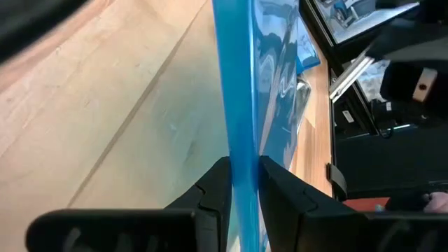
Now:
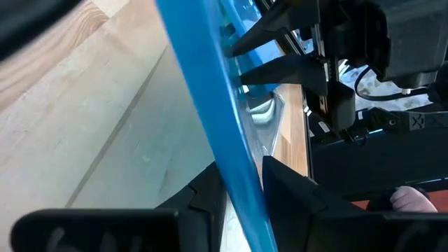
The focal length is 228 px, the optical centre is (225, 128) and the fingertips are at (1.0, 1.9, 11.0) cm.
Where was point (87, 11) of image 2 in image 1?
out of view
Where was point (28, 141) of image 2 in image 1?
[60, 96]
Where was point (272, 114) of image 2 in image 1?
[298, 99]
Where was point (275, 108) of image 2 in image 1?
[301, 92]
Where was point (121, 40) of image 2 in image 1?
[151, 4]
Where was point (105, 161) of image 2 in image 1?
[133, 125]
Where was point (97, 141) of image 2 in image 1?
[126, 103]
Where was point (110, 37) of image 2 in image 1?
[141, 0]
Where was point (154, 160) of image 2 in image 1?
[180, 130]
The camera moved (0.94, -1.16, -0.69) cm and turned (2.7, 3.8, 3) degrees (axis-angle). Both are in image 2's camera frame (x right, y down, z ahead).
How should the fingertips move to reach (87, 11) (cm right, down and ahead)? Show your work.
In image 1: out of view, so can't triangulate
Depth by eye ~ 15.2 cm
Right of the camera ~ -9.4 cm
Down from the camera ~ -7.9 cm
From the fingertips = (right, down, depth) - fingertips = (-9.4, -7.9, 15.2) - (1.0, 1.9, 11.0) = (-10.4, -9.8, 4.2) cm
Would closing now pinch that exact spot? no
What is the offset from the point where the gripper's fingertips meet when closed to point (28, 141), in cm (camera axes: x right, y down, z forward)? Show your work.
In image 1: (60, 96)
Lens distortion: small
Corrected for the turn = (60, 96) rotated by (-2.7, -3.8, -3) degrees = (35, 115)
Disparity in y = 115 - 141 = -26 px
Pixels from centre = 115 - 128 = -13 px
Depth = (focal length * move down - pixels from centre * move ahead) / disparity = (228 * (-1.16) - (-13) * (-0.69)) / (-26) = (-264.48 - 8.97) / (-26) = -273.45 / (-26) = 10.5 cm
Right of the camera ~ -9.3 cm
Down from the camera ~ 0.6 cm
From the fingertips = (right, down, depth) - fingertips = (-9.3, 0.6, 10.5) - (1.0, 1.9, 11.0) = (-10.3, -1.3, -0.5) cm
Would closing now pinch that exact spot? no
